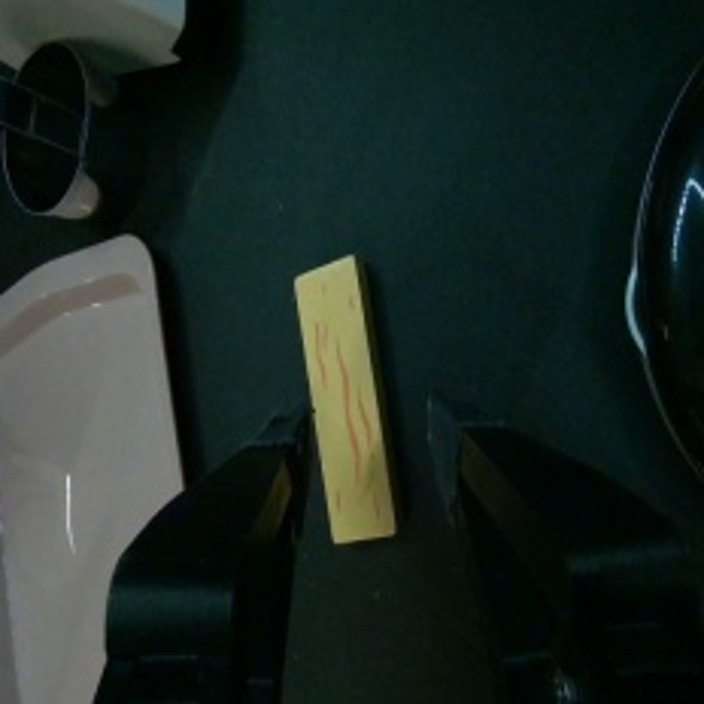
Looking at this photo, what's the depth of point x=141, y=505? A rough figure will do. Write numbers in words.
Twenty-two centimetres

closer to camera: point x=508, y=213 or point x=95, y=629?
Point x=508, y=213

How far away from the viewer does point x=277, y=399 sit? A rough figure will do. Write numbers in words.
Nineteen centimetres

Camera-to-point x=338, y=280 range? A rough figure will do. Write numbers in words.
Seventeen centimetres

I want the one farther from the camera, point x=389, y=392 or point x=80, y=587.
Point x=80, y=587

